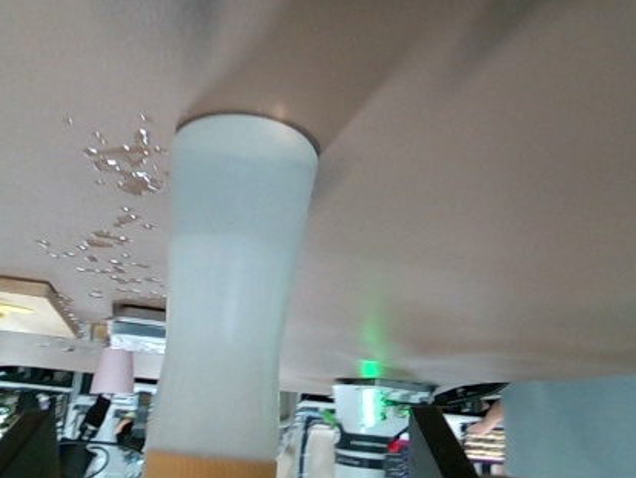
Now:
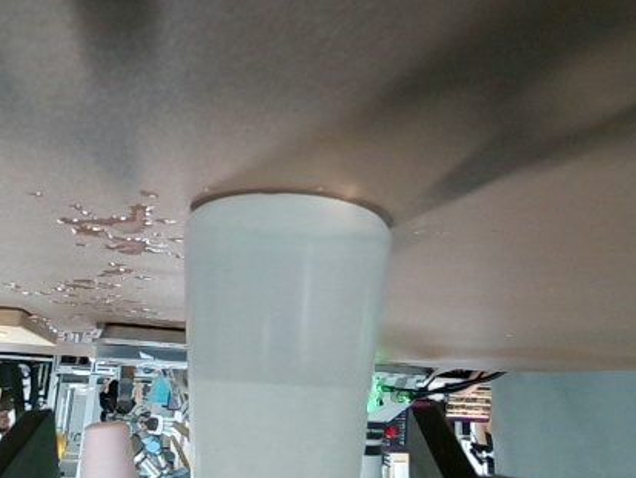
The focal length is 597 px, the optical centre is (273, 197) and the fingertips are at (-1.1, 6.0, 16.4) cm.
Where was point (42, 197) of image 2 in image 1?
[72, 123]
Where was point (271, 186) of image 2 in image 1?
[229, 107]
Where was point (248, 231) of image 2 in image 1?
[213, 153]
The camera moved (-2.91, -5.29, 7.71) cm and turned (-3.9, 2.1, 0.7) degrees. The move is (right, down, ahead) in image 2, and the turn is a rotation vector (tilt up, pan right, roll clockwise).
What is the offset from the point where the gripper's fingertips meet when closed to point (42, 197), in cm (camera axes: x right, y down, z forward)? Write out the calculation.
Same point in image 1: (72, 123)
Lens distortion: small
With the camera's turn undone = (72, 123) rotated by (3.9, -2.1, -0.7) degrees = (44, 83)
Parallax in y = 83 - 197 = -114 px
Pixels from centre = 83 - 197 = -114 px
Depth = (focal length * move down - pixels from centre * move ahead) / parallax = (597 * (-5.29) - (-114) * 7.71) / (-114) = (-3158.13 - (-878.94)) / (-114) = -2279.19 / (-114) = 20.0 cm
Right of the camera = (x - centre x) * depth / focal length = (42 - 273) * 20.0 / 597 = -7.7 cm
Down from the camera = (y - centre y) * depth / focal length = (197 - 197) * 20.0 / 597 = 0.0 cm
Offset = (right, down, depth) - fingertips = (-7.7, 0.0, 20.0) - (-1.1, 6.0, 16.4) = (-6.6, -6.0, 3.6) cm
Is that point where the fingertips would close? no
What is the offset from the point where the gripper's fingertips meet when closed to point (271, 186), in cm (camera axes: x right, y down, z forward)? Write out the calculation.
Same point in image 1: (229, 107)
Lens distortion: small
With the camera's turn undone = (229, 107) rotated by (3.9, -2.1, -0.7) degrees = (205, 65)
Parallax in y = 65 - 186 = -121 px
Pixels from centre = 65 - 197 = -132 px
Depth = (focal length * move down - pixels from centre * move ahead) / parallax = (597 * (-5.29) - (-132) * 7.71) / (-121) = (-3158.13 - (-1017.72)) / (-121) = -2140.41 / (-121) = 17.7 cm
Right of the camera = (x - centre x) * depth / focal length = (271 - 273) * 17.7 / 597 = -0.1 cm
Down from the camera = (y - centre y) * depth / focal length = (186 - 197) * 17.7 / 597 = -0.3 cm
Offset = (right, down, depth) - fingertips = (-0.1, -0.3, 17.7) - (-1.1, 6.0, 16.4) = (1.0, -6.3, 1.3) cm
Is that point where the fingertips would close? no
